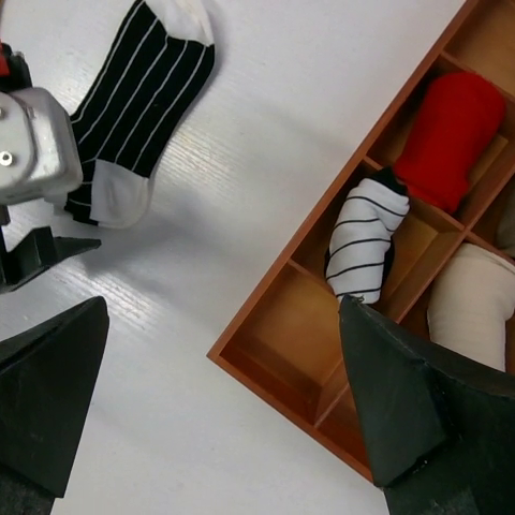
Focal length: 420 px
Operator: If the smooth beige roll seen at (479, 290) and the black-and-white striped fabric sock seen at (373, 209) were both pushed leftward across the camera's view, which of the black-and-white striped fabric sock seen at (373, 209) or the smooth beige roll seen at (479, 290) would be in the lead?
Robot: the black-and-white striped fabric sock
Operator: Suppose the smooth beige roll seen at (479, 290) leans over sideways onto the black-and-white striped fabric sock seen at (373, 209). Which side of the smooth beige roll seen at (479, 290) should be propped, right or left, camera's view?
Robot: left
